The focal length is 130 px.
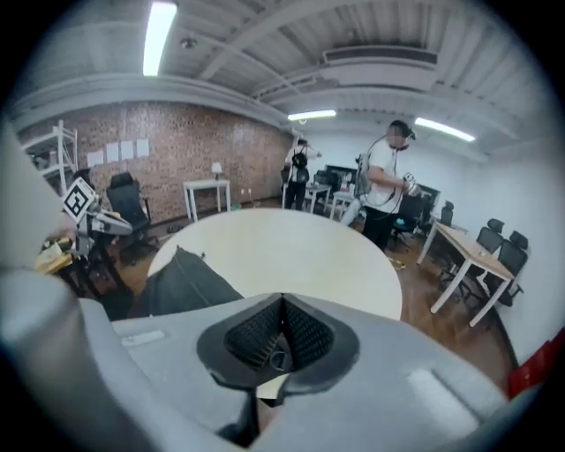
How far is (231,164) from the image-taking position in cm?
295.8

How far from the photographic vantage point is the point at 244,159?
3.18m

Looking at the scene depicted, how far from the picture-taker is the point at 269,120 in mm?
3194

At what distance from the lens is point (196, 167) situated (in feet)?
7.65

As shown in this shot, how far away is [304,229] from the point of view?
73.7cm

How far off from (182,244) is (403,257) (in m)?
2.82

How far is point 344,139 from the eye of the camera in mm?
3391

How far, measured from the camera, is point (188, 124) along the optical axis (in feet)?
6.07

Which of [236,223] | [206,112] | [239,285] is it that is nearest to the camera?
[239,285]

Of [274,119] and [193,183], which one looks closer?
[193,183]

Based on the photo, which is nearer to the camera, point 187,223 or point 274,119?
point 187,223

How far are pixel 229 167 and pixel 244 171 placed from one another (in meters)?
0.47

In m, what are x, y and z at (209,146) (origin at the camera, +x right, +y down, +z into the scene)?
(-1.614, -1.735, 2.369)

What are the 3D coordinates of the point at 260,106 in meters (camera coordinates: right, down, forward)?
(-0.559, -2.798, 2.432)

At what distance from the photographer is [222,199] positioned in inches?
121.12

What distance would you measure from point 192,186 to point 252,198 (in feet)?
6.61

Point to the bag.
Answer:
(181,282)

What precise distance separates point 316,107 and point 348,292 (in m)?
4.41
